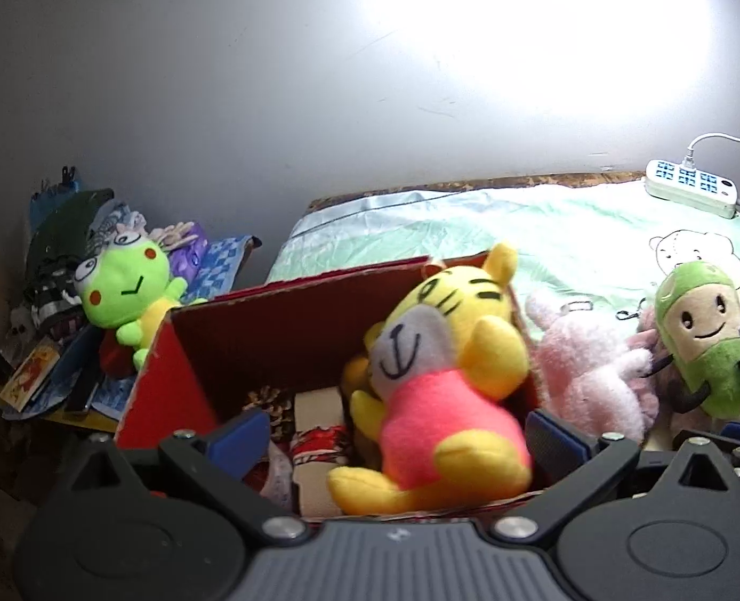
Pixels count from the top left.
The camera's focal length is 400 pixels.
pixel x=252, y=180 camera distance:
73.7 centimeters
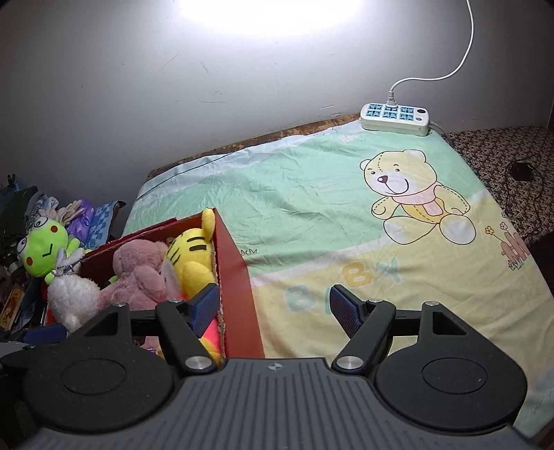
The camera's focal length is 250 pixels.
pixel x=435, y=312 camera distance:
7.7 centimeters
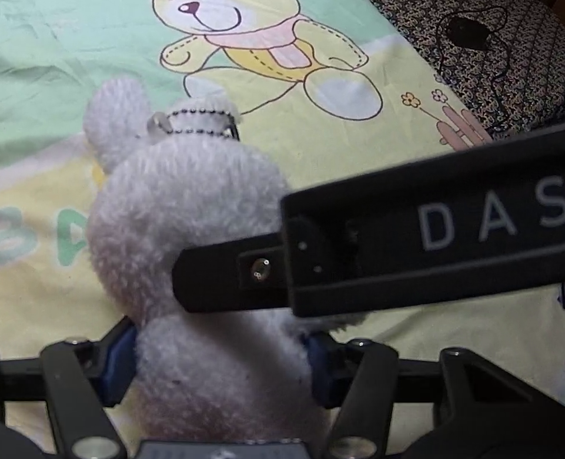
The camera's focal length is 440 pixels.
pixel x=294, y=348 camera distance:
12.6 centimeters
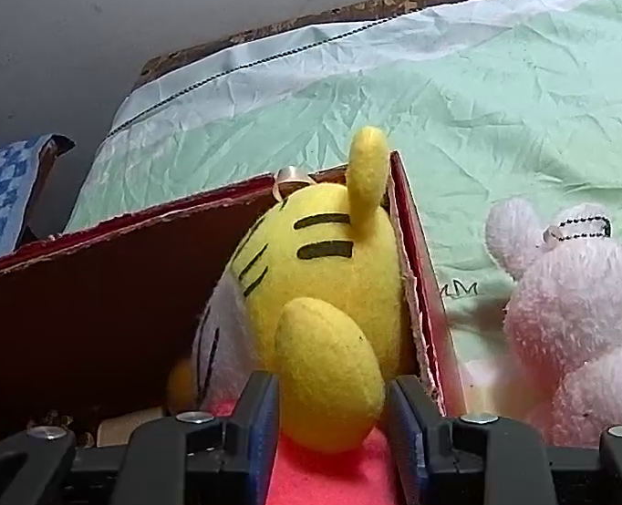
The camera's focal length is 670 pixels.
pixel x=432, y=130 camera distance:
47.9 centimeters
